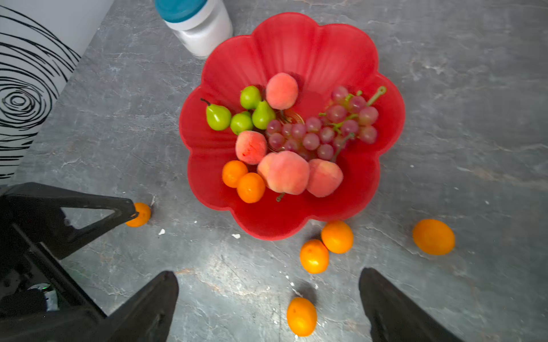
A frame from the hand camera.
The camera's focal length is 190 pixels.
Sweeping across the image from its left edge, which of the orange at 432,233 or the teal lid would the gripper draw level with first?
the teal lid
If I want to set a napkin beside the teal lid on the side away from the orange at 432,233, which side of the teal lid is that in the image, left or right?
left
Suppose the wrist-camera picture is spun 180 degrees. Of the orange at 432,233 or the teal lid, which ends up closer to the image's top?
the orange
